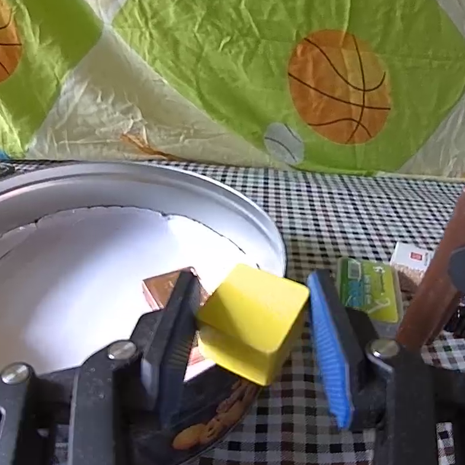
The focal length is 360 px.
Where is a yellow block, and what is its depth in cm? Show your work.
Location: (251, 321)
Opposite edges: (208, 298), (295, 342)
Size in pixels = √((295 − 208)² + (342 − 298)²) = 97 px
True size ≈ 3.0 cm
Depth = focal length × true size / size in pixels = 360 × 3.0 / 97 = 11.1 cm
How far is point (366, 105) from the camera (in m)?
0.474
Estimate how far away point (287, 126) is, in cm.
49.4
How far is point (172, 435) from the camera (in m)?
0.126
